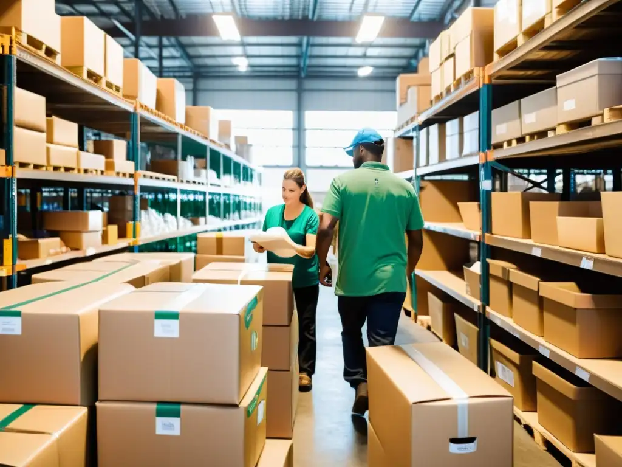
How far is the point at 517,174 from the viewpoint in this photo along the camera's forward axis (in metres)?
4.09

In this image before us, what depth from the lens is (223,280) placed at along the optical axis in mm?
2963

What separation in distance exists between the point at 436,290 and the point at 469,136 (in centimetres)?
229

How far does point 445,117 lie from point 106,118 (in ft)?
14.1

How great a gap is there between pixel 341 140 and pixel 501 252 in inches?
583

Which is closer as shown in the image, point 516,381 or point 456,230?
point 516,381

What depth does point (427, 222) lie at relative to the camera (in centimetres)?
587

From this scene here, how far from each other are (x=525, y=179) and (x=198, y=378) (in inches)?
136

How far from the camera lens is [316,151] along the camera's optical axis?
18938mm

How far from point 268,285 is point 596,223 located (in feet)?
6.10

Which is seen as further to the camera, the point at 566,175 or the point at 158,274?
the point at 566,175

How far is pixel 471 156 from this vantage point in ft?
14.3

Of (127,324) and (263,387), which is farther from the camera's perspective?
(263,387)

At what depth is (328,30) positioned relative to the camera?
1234 cm

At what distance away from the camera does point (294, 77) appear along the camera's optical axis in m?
18.6

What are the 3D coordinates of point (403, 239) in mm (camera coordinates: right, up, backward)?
(608, -38, -3234)

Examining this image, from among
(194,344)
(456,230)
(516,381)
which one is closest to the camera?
(194,344)

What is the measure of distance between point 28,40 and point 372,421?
3.39 meters

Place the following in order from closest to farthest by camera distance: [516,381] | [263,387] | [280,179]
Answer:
[263,387], [516,381], [280,179]

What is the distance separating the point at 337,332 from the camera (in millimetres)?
6309

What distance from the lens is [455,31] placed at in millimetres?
4715

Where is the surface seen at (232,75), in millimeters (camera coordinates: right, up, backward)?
(-2987, 6055, -18734)

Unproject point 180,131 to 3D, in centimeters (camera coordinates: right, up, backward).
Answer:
(-179, 139, -670)
